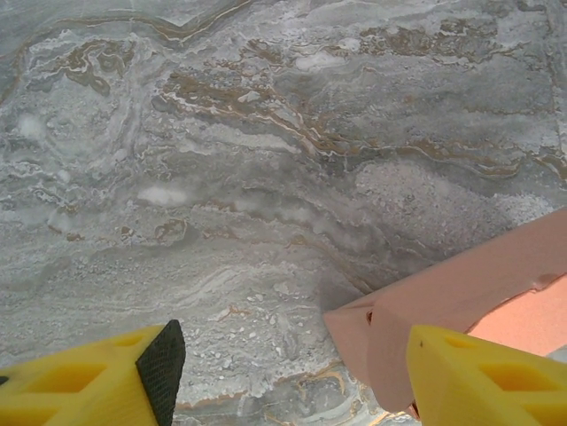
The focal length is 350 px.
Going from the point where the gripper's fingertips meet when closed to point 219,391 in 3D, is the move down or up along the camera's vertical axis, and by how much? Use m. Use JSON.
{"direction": "down", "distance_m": 0.075}

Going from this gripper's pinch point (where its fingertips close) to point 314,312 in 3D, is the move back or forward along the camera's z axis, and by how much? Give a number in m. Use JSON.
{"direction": "forward", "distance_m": 0.135}

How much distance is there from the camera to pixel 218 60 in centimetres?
26.9

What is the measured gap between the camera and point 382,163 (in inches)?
10.06

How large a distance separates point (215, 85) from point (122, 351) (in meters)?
0.229

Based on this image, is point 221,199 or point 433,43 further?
point 433,43

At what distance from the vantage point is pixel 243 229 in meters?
0.239

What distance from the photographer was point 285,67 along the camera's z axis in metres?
0.270

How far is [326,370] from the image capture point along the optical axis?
22.0cm

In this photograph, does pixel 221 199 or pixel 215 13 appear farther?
pixel 215 13

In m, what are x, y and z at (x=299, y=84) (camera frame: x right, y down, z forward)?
(0.009, -0.099, 0.267)

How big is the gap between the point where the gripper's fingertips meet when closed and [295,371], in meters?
0.142

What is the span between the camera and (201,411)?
0.211 metres

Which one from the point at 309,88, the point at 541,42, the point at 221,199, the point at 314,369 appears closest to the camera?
the point at 314,369

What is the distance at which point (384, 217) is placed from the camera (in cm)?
24.6

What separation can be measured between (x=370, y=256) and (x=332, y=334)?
5.8cm

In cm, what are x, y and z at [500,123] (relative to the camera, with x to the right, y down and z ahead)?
(16.6, -7.0, 26.9)

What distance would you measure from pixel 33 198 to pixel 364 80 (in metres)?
0.255

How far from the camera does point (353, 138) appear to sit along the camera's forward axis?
10.20 inches

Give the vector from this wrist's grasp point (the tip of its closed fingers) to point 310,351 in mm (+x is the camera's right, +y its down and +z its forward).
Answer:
(13, 53, 129)

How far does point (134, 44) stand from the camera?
10.56 inches

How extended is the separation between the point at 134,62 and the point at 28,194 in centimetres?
12.3

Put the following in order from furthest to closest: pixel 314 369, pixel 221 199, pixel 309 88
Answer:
pixel 309 88
pixel 221 199
pixel 314 369

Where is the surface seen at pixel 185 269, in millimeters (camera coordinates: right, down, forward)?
(-68, 37, 230)

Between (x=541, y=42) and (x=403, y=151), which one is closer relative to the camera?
(x=403, y=151)

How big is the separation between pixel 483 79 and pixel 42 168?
0.340 meters

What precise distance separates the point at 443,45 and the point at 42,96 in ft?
1.034
